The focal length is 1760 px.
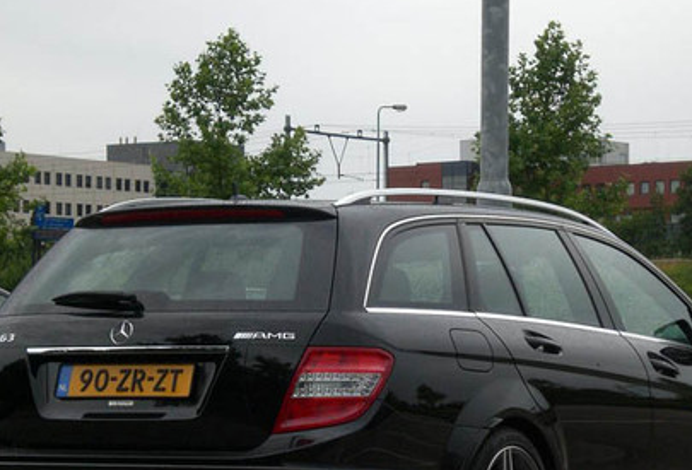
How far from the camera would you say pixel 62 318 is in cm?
634

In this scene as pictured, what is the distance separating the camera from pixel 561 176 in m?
51.5

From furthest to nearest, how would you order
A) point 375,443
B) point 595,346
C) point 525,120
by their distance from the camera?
1. point 525,120
2. point 595,346
3. point 375,443

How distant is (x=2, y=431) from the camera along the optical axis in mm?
6337

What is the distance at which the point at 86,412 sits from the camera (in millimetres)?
6146

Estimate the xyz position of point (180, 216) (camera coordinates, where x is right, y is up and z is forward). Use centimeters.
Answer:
(-62, 7, 655)

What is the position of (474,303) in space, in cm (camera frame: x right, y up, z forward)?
(48, -26, 658)

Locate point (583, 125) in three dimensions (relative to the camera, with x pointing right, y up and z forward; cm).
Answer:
(697, 321, 5159)

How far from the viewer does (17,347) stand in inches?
251

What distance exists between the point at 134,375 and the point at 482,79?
287 inches

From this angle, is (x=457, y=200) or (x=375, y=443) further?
(x=457, y=200)

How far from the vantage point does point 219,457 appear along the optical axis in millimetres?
5890

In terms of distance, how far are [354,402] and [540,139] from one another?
45131mm

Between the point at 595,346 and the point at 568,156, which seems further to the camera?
the point at 568,156

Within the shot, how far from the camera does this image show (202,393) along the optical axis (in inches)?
236

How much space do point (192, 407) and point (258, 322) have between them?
369 mm

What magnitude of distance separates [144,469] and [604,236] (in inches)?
105

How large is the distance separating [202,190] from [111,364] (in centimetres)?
4501

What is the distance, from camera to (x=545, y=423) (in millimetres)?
6565

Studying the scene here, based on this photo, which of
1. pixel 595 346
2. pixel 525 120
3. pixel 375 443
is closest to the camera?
pixel 375 443

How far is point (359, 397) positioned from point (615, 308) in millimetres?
1960

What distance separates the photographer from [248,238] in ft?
20.8

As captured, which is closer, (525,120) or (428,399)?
(428,399)
